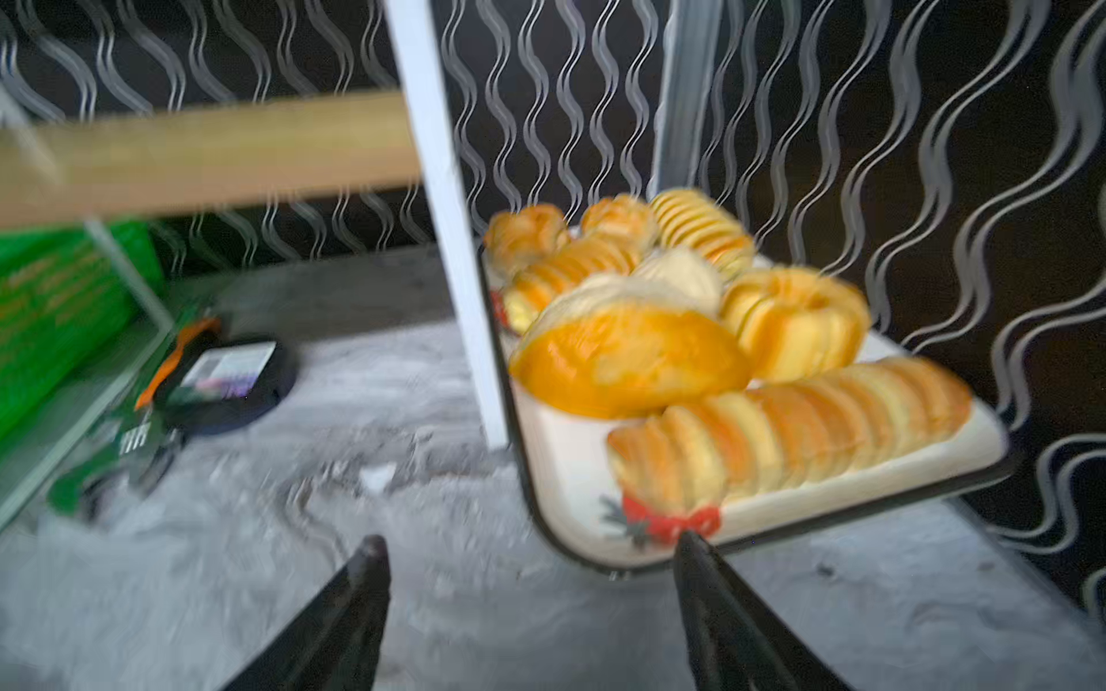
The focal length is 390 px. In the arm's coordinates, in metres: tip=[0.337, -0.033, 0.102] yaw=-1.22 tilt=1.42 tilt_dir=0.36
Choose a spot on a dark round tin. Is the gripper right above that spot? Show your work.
Dark round tin: pixel (228, 383)
Going straight down, the gripper lands at: (543, 689)
Error right in the picture ~ -0.209 m
Error up in the picture ~ 0.150 m
Picture right, in the arm's axes = (cos(yaw), sin(yaw)) = (cos(-1.22), sin(-1.22)) = (0.344, -0.939)
Picture up, in the arm's axes = (-sin(yaw), cos(yaw)) = (0.939, 0.344)
Move = error right * picture right + error up * picture up = -0.209 * (0.344, -0.939) + 0.150 * (0.939, 0.344) = (0.069, 0.248) m
Goal = tip + move = (0.337, -0.033) + (0.069, 0.248) = (0.406, 0.215) m
Length of the move = sqrt(0.069**2 + 0.248**2) = 0.257 m
Lined up (within 0.02 m)? 0.257 >= 0.02, so no
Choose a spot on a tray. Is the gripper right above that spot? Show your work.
Tray: pixel (574, 478)
Going straight down, the gripper lands at: (543, 689)
Error right in the picture ~ 0.020 m
Error up in the picture ~ 0.080 m
Picture right, in the arm's axes = (cos(yaw), sin(yaw)) = (cos(-1.22), sin(-1.22)) = (0.344, -0.939)
Picture up, in the arm's axes = (-sin(yaw), cos(yaw)) = (0.939, 0.344)
Move = error right * picture right + error up * picture up = 0.020 * (0.344, -0.939) + 0.080 * (0.939, 0.344) = (0.082, 0.009) m
Goal = tip + move = (0.337, -0.033) + (0.082, 0.009) = (0.419, -0.024) m
Length of the move = sqrt(0.082**2 + 0.009**2) = 0.082 m
Lined up (within 0.02 m)? 0.082 >= 0.02, so no
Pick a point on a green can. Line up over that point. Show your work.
Green can: pixel (114, 454)
Going straight down, the gripper lands at: (543, 689)
Error right in the picture ~ -0.258 m
Error up in the picture ~ 0.106 m
Picture right, in the arm's axes = (cos(yaw), sin(yaw)) = (cos(-1.22), sin(-1.22)) = (0.344, -0.939)
Picture up, in the arm's axes = (-sin(yaw), cos(yaw)) = (0.939, 0.344)
Move = error right * picture right + error up * picture up = -0.258 * (0.344, -0.939) + 0.106 * (0.939, 0.344) = (0.011, 0.279) m
Goal = tip + move = (0.337, -0.033) + (0.011, 0.279) = (0.348, 0.246) m
Length of the move = sqrt(0.011**2 + 0.279**2) = 0.279 m
Lined up before the move (within 0.02 m)? 0.279 >= 0.02, so no
